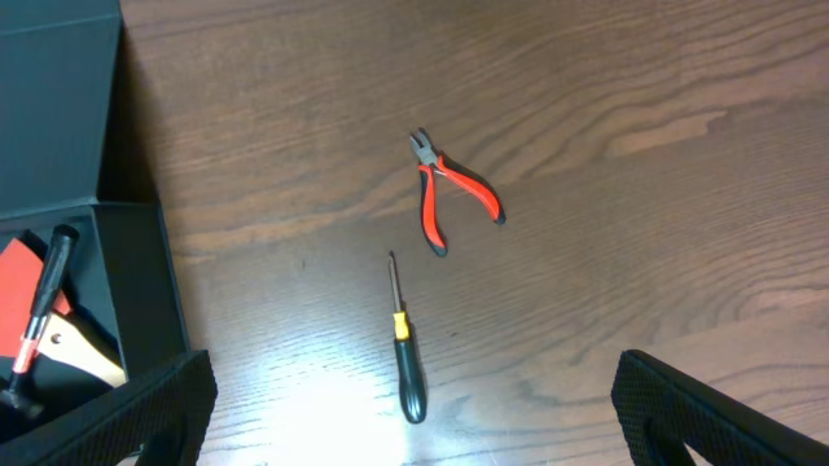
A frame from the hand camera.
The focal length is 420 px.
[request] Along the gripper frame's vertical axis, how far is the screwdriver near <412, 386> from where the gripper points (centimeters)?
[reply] The gripper should go 20.6 centimeters down.
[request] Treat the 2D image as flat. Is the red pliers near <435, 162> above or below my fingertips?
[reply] In the 2D image, the red pliers near <435, 162> is above the fingertips.
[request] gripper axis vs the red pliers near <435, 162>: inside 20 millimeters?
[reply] no
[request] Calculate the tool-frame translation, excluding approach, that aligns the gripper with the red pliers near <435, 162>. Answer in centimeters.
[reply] Shift 2.0 centimeters right and 2.6 centimeters down.
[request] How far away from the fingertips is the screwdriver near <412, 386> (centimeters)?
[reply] Distance is 29.3 centimeters.
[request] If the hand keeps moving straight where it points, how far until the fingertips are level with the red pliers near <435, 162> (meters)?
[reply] About 0.285 meters along the axis.
